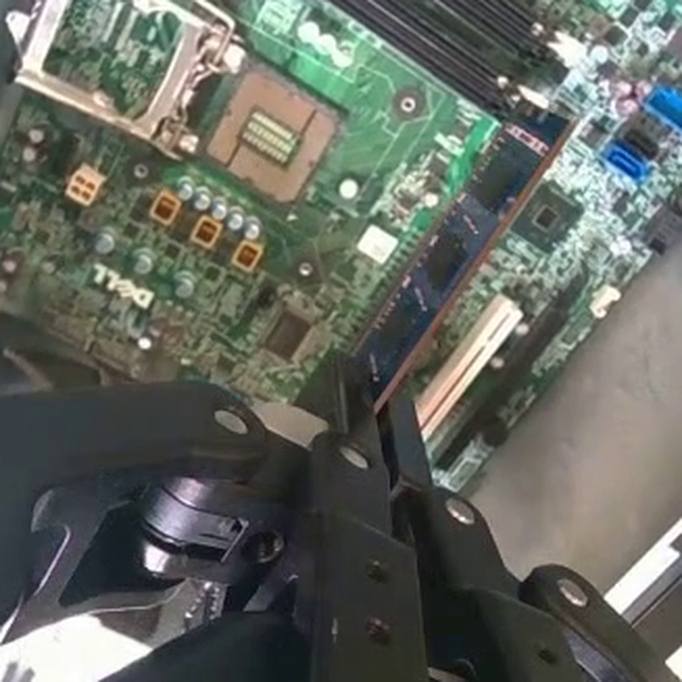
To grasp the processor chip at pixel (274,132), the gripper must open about 4 centimeters.
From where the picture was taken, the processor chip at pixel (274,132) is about 31 centimeters away.
